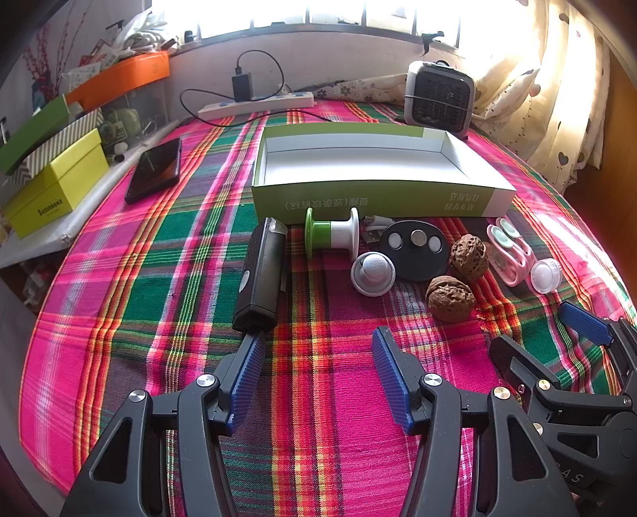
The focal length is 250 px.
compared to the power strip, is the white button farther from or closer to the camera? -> closer
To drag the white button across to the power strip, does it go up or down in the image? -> up
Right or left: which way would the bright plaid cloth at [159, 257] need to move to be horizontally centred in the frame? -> right
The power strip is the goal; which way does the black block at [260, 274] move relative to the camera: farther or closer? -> farther
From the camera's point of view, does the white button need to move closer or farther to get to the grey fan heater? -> farther
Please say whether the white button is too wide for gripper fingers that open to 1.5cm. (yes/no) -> yes
